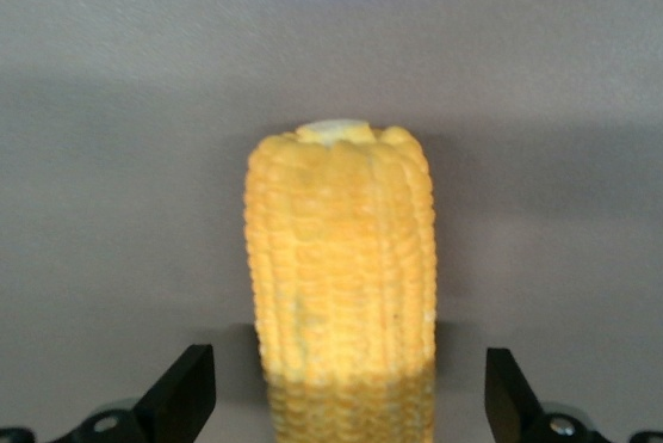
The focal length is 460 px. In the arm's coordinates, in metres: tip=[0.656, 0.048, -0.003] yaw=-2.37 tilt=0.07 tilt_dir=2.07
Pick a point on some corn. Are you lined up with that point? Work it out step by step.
Corn: pixel (340, 213)
Spot straight below the gripper: (354, 358)
Gap right in the picture ≈ 0.002 m
Gap up in the picture ≈ 0.064 m
Picture right, in the arm's axes = (cos(yaw), sin(yaw)) = (cos(-2.37), sin(-2.37)) = (-0.717, -0.697)
Picture up, in the arm's axes = (-sin(yaw), cos(yaw)) = (0.697, -0.717)
Move = gap right × picture right + gap up × picture up = 0.002 × (-0.717, -0.697) + 0.064 × (0.697, -0.717) = (0.043, -0.047) m
New position = tip + move = (0.656, 0.048) + (0.043, -0.047) = (0.699, 0.001) m
Length of the move = √(0.043² + (-0.047)²) = 0.064 m
Lined up (within 0.02 m)? 0.064 ≥ 0.02, so no
